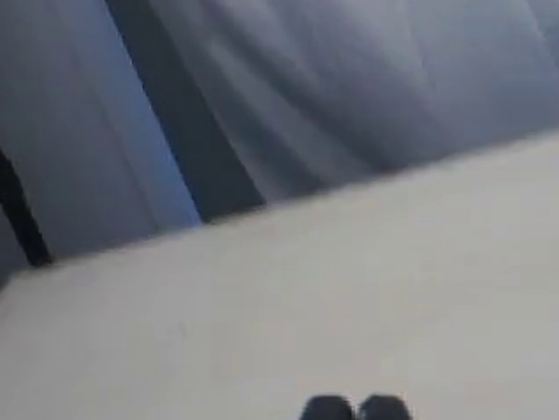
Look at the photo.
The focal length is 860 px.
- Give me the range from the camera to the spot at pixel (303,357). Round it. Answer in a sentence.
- The spot at pixel (303,357) has a depth from the camera of 20 inches.
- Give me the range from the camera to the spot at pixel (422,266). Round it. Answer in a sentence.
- The spot at pixel (422,266) has a depth from the camera of 22 inches.
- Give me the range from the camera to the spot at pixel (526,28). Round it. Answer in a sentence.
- The spot at pixel (526,28) has a depth from the camera of 31 inches.
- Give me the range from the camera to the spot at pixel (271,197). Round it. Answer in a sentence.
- The spot at pixel (271,197) has a depth from the camera of 40 inches.
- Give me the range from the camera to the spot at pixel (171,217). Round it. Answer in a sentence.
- The spot at pixel (171,217) has a depth from the camera of 42 inches.
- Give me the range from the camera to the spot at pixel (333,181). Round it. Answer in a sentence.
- The spot at pixel (333,181) has a depth from the camera of 37 inches.
